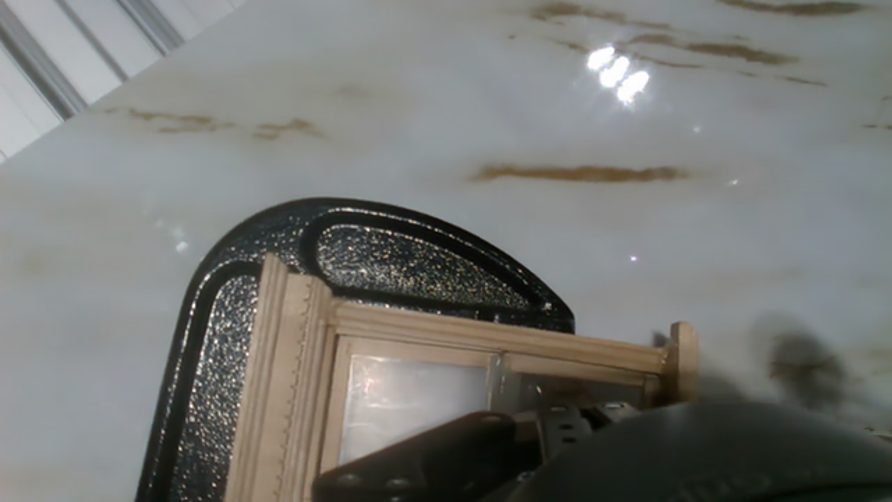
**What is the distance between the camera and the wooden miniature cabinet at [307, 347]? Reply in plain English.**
Roughly 20.6cm from the viewpoint.

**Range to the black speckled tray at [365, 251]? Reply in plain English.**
Estimated at 23.0cm.

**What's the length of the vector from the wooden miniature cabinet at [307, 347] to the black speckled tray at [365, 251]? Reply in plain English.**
Close to 4.3cm.

